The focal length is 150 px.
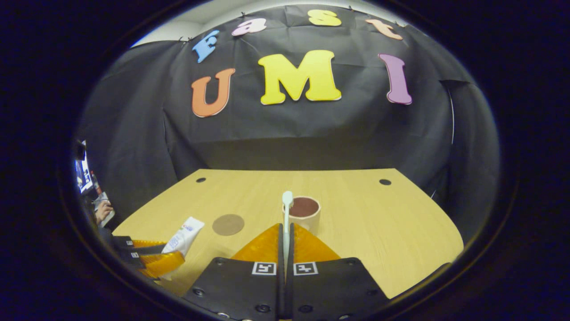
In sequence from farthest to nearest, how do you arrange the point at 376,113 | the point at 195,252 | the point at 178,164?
1. the point at 178,164
2. the point at 376,113
3. the point at 195,252

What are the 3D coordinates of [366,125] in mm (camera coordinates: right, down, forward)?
(346, -190, 527)

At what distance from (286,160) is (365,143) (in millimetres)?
375

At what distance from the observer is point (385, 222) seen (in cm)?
28.1

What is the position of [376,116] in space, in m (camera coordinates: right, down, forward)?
(0.389, -0.236, 0.495)

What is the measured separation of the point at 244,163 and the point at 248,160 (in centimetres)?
3.7

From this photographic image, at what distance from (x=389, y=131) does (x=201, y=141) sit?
3.197ft

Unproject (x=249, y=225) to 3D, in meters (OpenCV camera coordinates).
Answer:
(-0.099, 0.182, 0.339)

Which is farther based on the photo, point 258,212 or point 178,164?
point 178,164

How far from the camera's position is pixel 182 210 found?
384 mm

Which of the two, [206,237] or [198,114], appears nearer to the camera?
[206,237]

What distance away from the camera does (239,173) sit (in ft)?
2.19

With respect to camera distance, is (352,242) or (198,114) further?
(198,114)

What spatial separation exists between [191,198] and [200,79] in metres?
0.78

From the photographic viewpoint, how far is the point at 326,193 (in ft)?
1.51

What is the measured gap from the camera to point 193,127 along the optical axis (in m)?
0.70

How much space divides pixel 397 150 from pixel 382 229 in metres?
0.47

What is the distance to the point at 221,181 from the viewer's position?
60.0 centimetres

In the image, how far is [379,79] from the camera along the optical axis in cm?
41.7

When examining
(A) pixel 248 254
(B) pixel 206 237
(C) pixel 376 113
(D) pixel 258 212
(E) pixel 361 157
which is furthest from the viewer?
(E) pixel 361 157

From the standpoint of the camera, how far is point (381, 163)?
1.905ft

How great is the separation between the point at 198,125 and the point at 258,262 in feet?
2.82

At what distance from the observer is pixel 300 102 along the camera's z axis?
0.57m
